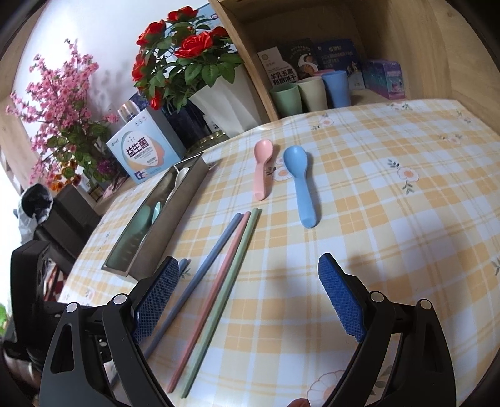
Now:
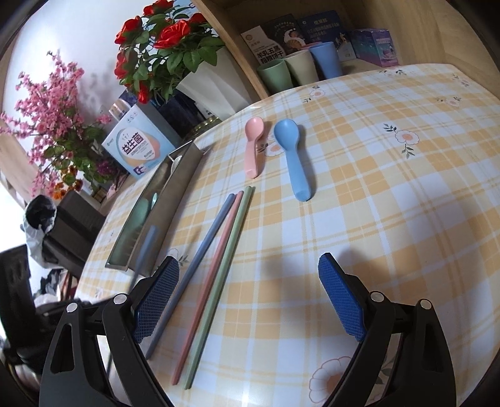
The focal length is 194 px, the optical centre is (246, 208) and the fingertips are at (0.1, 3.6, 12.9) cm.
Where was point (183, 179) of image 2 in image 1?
[188, 192]
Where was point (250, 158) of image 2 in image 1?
[259, 181]
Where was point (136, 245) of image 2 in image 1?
[137, 252]
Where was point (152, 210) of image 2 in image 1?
[156, 219]
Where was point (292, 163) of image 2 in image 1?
[300, 191]
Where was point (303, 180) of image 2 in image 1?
[310, 208]
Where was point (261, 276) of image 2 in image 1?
[265, 295]
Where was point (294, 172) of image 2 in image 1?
[302, 199]
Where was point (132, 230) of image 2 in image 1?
[132, 236]
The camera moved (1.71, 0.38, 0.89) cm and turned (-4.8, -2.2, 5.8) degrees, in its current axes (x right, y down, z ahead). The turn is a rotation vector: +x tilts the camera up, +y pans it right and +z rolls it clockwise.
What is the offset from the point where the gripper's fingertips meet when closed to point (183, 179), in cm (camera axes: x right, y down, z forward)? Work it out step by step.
In image 1: (188, 192)
Lens distortion: too large to triangulate
Depth by eye ≈ 32.4 cm
Right of the camera ≈ -11.1 cm
Down from the camera ≈ -5.0 cm
Offset = (right, down, depth) − fingertips = (-11.1, -5.0, 32.4) − (0.1, 3.6, 12.9) = (-11.2, -8.6, 19.5) cm
Would the fingertips close on that exact spot? no
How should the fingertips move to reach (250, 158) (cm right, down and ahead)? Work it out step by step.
In image 1: (259, 181)
Lens distortion: small
With the camera's turn undone = (259, 181) rotated by (4.8, 2.2, -5.8) degrees = (263, 163)
Parallax in x = 263 − 250 = 13 px
Pixels from centre = 263 − 246 = 17 px
Depth = (focal length × move right − pixels from centre × move ahead) / parallax = (194 × 1.71 − 17 × 0.89) / 13 = (331.74 − 15.13) / 13 = 316.61 / 13 = 24.4 cm
Right of the camera = (x − centre x) × depth / focal length = (250 − 246) × 24.4 / 194 = 0.5 cm
Down from the camera = (y − centre y) × depth / focal length = (158 − 208) × 24.4 / 194 = -6.3 cm
Offset = (right, down, depth) − fingertips = (0.5, -6.3, 24.4) − (0.1, 3.6, 12.9) = (0.4, -9.9, 11.5) cm
Would the fingertips close on that exact spot? no
